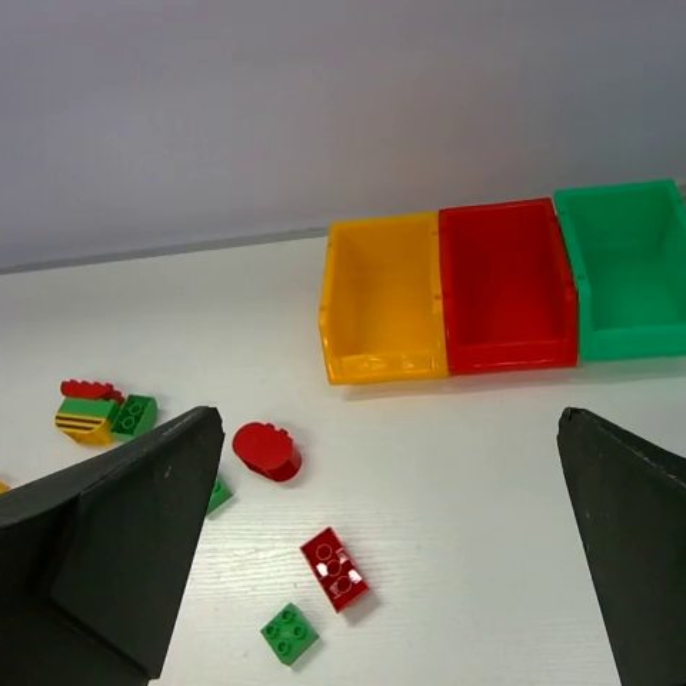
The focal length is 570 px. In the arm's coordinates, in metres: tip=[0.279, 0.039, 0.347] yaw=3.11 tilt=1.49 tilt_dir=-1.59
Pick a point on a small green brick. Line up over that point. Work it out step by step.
Small green brick: at (287, 632)
Spot straight below the gripper: (467, 636)
Offset right in the image ≈ -0.138 m
Offset up in the image ≈ 0.003 m
Image right, in the arm's axes = (cos(yaw), sin(yaw)) = (cos(3.11), sin(3.11)) = (-1.000, 0.032)
Image up, in the arm's axes = (-sin(yaw), cos(yaw)) = (-0.032, -1.000)
Move = offset right × image right + offset up × image up = -0.138 × (-1.000, 0.032) + 0.003 × (-0.032, -1.000) = (0.138, -0.007) m
New position = tip + move = (0.279, 0.039) + (0.138, -0.007) = (0.417, 0.032) m
Length of the move = √(0.138² + (-0.007)²) = 0.138 m
Lined up already (within 0.02 m)? 0.138 ≥ 0.02, so no
